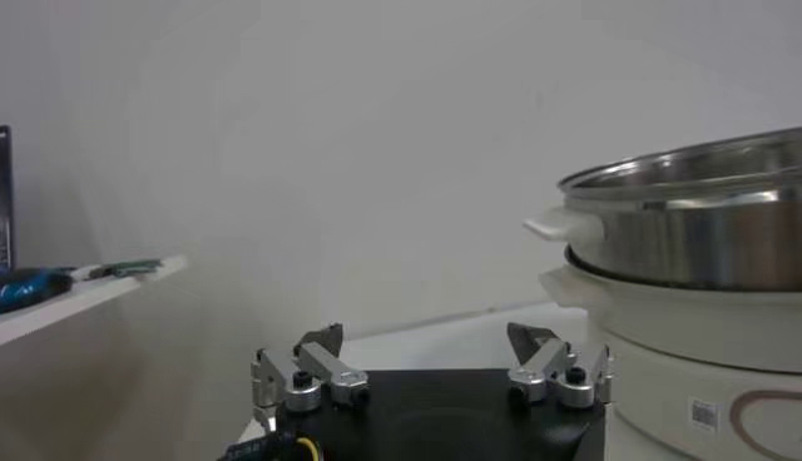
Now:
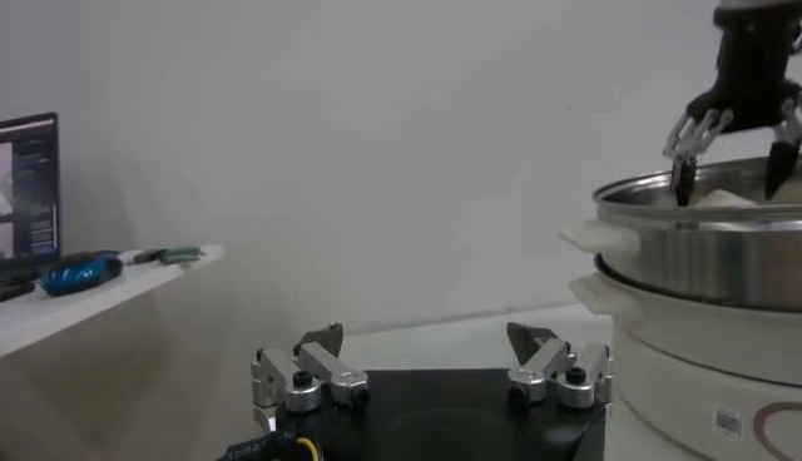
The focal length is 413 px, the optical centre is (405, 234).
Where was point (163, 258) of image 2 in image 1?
[117, 271]
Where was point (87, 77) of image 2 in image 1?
[41, 87]
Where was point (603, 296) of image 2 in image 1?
[572, 288]
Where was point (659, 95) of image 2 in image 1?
[630, 83]
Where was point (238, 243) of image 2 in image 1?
[208, 254]
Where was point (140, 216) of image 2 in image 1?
[105, 230]
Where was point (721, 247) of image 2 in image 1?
[688, 226]
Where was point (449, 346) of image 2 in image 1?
[426, 350]
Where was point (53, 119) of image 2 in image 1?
[5, 133]
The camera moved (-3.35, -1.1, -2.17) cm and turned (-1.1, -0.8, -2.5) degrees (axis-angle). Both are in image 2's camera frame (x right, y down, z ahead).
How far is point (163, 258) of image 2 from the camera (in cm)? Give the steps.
Same point in image 1: (117, 271)
Lens distortion: small
With the camera's turn undone = (117, 271) rotated by (1.1, 0.8, 2.5) degrees = (125, 250)
Parallax in x = 125 - 163 = -38 px
Pixels from centre = 125 - 405 = -280 px
Depth = (focal length * move right - pixels from centre * move ahead) / parallax = (413 * (-3.35) - (-280) * (-2.17)) / (-38) = (-1383.55 - 607.6) / (-38) = -1991.15 / (-38) = 52.4 cm
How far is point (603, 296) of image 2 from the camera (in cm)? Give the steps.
Same point in image 1: (572, 288)
Lens distortion: small
With the camera's turn undone = (572, 288) rotated by (1.1, 0.8, 2.5) degrees = (576, 288)
Parallax in x = 576 - 603 = -27 px
Pixels from centre = 576 - 405 = 171 px
Depth = (focal length * move right - pixels from centre * move ahead) / parallax = (413 * (-3.35) - 171 * (-2.17)) / (-27) = (-1383.55 - (-371.07)) / (-27) = -1012.48 / (-27) = 37.5 cm
